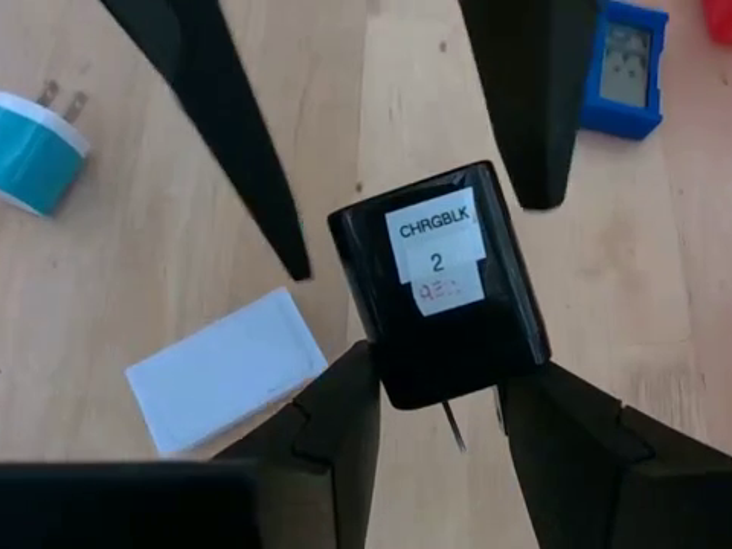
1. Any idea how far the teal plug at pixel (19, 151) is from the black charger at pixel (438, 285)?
17.4 cm
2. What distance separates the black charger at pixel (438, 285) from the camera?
8.5 cm
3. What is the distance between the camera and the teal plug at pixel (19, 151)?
18.3 cm
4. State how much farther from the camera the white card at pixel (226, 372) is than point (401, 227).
8.8 cm
